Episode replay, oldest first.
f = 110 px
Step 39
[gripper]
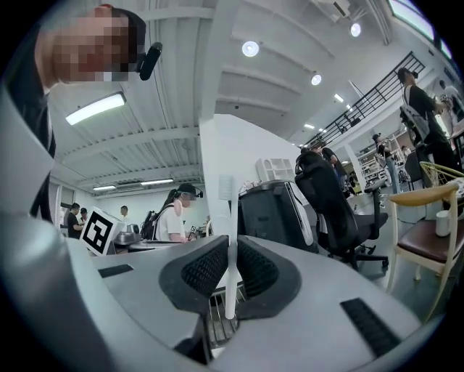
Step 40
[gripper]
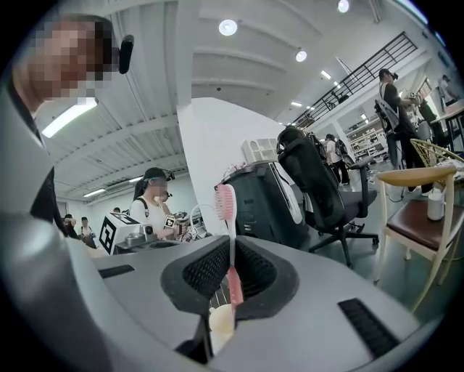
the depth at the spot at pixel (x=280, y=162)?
Approximately 0.95 meters
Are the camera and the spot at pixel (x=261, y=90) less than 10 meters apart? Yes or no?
Yes
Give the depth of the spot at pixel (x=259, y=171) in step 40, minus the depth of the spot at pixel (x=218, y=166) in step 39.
-0.44 meters
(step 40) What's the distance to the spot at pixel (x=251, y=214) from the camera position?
Approximately 1.07 meters
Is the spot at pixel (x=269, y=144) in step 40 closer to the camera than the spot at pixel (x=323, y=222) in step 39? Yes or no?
No
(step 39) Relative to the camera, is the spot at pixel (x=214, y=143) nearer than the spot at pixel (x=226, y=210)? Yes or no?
No
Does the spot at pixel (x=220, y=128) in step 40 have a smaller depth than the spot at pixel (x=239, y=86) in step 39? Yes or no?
Yes
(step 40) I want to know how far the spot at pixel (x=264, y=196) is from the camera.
Approximately 1.02 meters
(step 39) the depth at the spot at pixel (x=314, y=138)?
Approximately 5.25 meters
